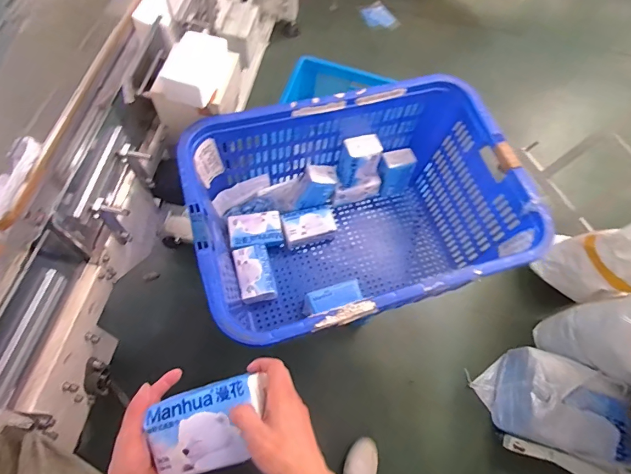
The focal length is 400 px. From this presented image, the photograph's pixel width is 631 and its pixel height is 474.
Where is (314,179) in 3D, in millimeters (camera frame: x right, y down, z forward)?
(-3, -152, 1069)

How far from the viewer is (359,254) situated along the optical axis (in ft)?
3.78

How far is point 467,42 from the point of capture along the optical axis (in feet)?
7.67

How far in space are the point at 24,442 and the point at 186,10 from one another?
94.5 cm

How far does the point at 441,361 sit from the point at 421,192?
0.64 m

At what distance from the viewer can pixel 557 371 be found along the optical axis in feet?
4.32

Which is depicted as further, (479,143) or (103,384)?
(479,143)

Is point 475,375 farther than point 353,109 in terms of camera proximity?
Yes

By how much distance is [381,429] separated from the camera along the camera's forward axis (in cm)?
139.9

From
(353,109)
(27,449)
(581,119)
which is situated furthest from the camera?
(581,119)

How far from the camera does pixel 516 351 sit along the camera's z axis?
146.5 centimetres

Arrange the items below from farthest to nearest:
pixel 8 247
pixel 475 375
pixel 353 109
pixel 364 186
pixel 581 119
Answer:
1. pixel 581 119
2. pixel 475 375
3. pixel 364 186
4. pixel 353 109
5. pixel 8 247

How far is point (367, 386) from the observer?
1.44m

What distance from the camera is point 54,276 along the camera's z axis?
2.235ft

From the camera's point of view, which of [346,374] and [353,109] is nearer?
[353,109]

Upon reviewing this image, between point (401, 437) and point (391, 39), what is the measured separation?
2.17 meters

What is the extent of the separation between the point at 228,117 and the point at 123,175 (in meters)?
0.26

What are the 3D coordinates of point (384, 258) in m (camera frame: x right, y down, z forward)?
(0.198, 0.062, 1.155)

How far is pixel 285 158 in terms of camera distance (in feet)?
3.40

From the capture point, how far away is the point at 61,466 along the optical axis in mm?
656

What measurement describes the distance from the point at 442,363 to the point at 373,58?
186.8 centimetres

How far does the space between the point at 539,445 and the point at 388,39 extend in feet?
7.26

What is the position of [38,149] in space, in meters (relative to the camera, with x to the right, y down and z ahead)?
(-0.550, -0.173, 0.798)
